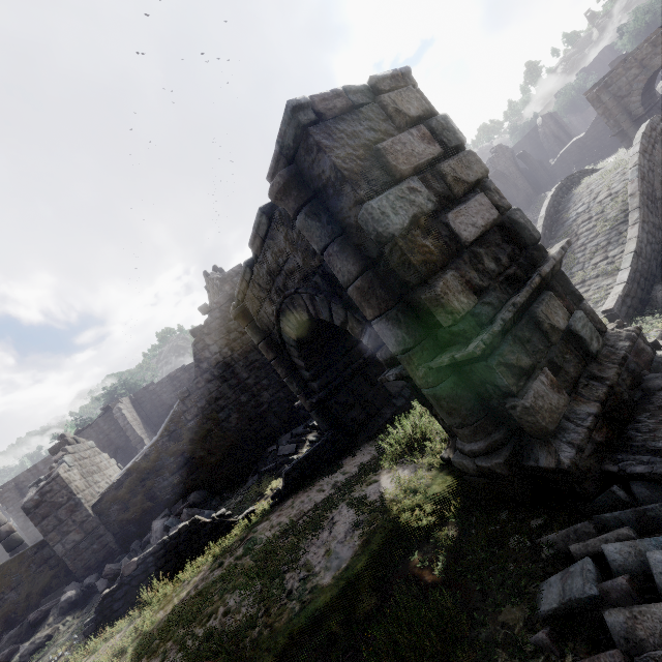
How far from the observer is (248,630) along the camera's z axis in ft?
14.6

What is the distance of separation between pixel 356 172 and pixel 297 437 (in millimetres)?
10618

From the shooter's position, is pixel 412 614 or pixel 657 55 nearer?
pixel 412 614

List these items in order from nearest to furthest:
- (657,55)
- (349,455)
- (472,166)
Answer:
(472,166) → (349,455) → (657,55)

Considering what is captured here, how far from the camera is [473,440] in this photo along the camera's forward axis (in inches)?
189

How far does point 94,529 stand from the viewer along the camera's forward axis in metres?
11.2

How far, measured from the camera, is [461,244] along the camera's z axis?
15.1ft

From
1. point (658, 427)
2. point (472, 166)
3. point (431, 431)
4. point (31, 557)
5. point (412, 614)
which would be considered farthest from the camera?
point (31, 557)

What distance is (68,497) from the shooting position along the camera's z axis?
11211 mm

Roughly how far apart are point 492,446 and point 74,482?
13.9 metres

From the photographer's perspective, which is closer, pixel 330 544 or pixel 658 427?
pixel 658 427

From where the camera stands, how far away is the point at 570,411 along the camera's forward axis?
4430 millimetres

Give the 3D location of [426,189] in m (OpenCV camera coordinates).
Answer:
(1.32, -1.94, 4.56)

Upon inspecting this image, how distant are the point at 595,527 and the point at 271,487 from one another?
8.73 meters

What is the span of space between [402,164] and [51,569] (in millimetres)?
15770

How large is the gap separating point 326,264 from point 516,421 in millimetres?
3644

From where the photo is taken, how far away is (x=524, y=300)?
447 cm

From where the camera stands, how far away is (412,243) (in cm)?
420

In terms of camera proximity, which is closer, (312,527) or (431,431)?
(312,527)

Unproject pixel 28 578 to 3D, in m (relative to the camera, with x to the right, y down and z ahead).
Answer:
(-9.73, 7.97, 10.65)

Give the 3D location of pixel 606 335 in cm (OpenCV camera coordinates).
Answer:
(438, 7, 526)

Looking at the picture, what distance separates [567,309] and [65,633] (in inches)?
554

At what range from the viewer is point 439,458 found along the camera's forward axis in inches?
242
